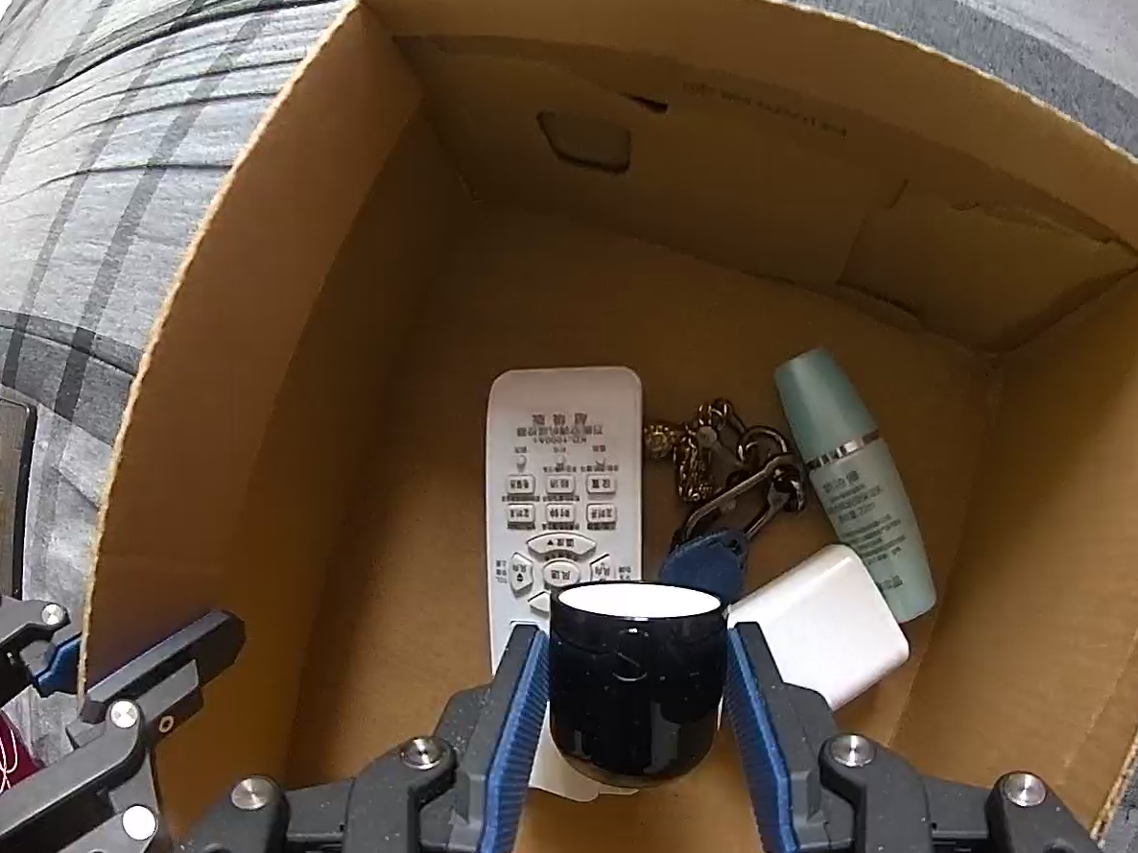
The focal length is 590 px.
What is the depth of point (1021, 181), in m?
0.100
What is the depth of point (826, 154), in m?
0.125
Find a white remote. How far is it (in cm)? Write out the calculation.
Location: (565, 431)
Opposite edges: (486, 516), (639, 516)
Apparent size = 639 - 486 = 153 px
Physical size ≈ 4.6 cm
Distance = focal length · physical size / apparent size = 590 · 4.6 / 153 = 17.7 cm
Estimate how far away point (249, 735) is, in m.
0.165
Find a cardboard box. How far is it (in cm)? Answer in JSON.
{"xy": [688, 183], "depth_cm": 15.9}
